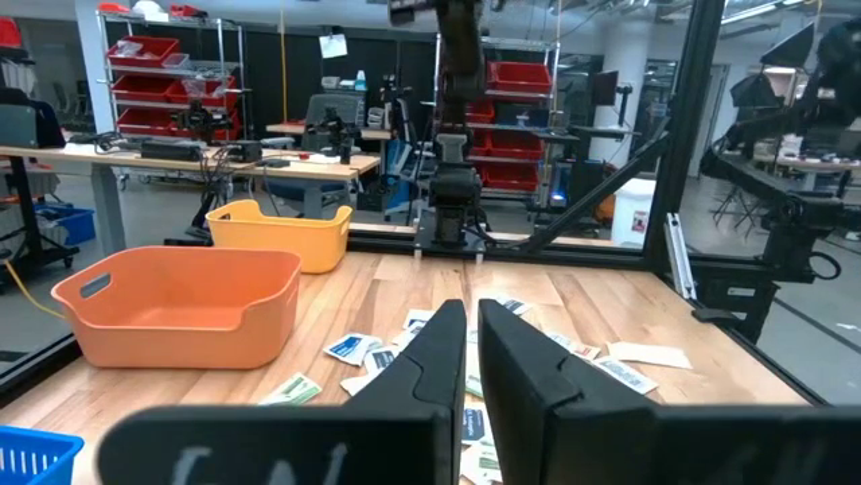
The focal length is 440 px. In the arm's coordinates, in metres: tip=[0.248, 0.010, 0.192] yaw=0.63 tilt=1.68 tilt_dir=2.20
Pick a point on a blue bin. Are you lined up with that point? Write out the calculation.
Blue bin: at (36, 460)
Where the gripper would land, going straight down: below the image
Gap right in the image ≈ -0.235 m
Gap up in the image ≈ 0.116 m
Image right, in the arm's axes = (cos(yaw), sin(yaw)) = (cos(0.63), sin(0.63)) = (0.808, 0.589)
Image up, in the arm's axes = (-sin(yaw), cos(yaw)) = (-0.589, 0.808)
Move = gap right × image right + gap up × image up = -0.235 × (0.808, 0.589) + 0.116 × (-0.589, 0.808) = (-0.258, -0.045) m
Goal = tip + move = (0.248, 0.010) + (-0.258, -0.045) = (-0.010, -0.035) m
Length of the move = √((-0.258)² + (-0.045)²) = 0.262 m
Lined up (within 0.02 m)? 0.262 ≥ 0.02, so no
